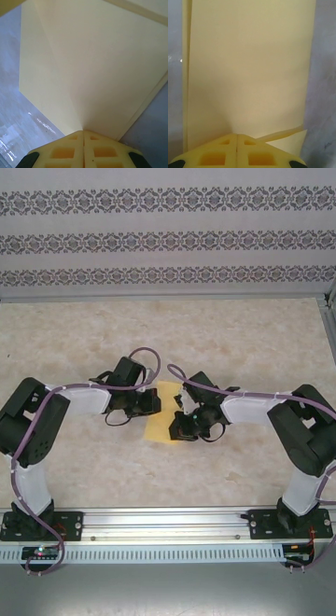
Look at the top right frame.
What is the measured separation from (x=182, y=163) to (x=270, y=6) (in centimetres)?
9.3

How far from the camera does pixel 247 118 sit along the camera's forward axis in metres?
0.102

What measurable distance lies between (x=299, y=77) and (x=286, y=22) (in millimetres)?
42

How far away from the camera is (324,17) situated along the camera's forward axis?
14.0cm

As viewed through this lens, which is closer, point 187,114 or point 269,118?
point 187,114

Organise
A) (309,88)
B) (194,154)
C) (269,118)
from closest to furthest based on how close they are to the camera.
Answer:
(194,154)
(269,118)
(309,88)

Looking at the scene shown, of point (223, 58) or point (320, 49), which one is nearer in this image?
point (223, 58)

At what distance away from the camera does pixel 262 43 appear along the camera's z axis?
0.101 m

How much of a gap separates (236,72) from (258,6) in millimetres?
40

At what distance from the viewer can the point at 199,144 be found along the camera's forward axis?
0.084 m

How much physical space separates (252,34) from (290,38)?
0.034 meters

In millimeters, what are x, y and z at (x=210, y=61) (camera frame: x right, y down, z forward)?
(-20, -11, 81)

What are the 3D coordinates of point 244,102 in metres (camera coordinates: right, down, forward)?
(-0.005, 0.011, 0.098)

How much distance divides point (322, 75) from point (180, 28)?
12.4 cm

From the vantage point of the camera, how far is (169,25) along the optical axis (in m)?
0.066

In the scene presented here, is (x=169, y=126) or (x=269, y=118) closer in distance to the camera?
(x=169, y=126)

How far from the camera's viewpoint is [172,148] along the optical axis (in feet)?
0.246

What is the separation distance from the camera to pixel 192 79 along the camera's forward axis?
0.076 meters

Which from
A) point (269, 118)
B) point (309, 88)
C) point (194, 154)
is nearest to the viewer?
point (194, 154)

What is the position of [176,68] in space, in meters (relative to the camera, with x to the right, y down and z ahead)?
(-0.033, -0.007, 0.071)

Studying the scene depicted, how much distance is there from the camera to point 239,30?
0.293 feet

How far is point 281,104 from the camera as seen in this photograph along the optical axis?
0.121 m
